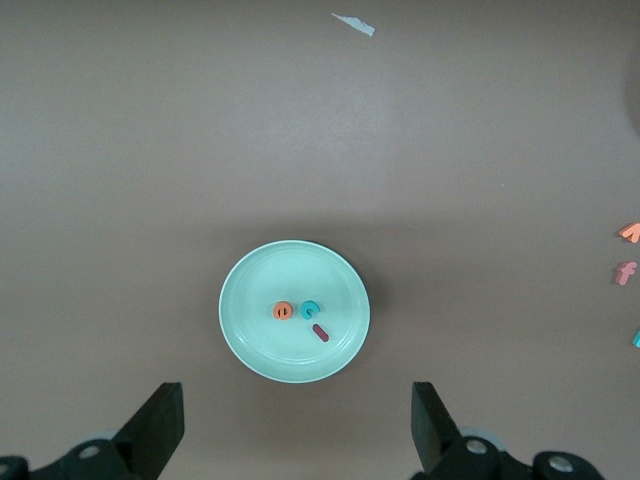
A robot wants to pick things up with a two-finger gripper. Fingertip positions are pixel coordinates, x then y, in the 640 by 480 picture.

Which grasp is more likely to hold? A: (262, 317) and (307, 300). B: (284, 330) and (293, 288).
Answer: B

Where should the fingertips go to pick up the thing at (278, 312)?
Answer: [[281, 324], [286, 293]]

